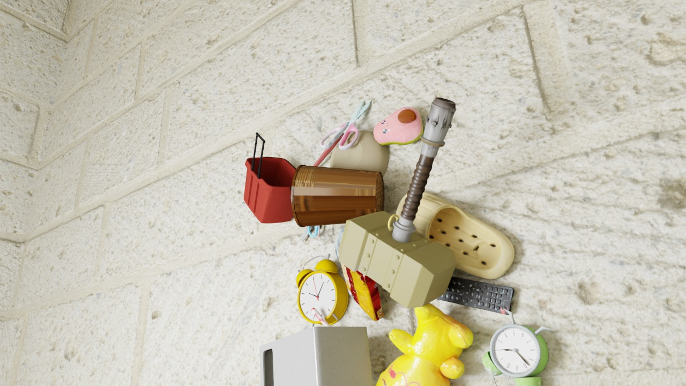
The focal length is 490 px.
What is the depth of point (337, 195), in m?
0.952
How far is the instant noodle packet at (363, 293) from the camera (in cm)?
94.6
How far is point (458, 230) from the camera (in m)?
0.855
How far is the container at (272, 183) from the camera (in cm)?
116.3
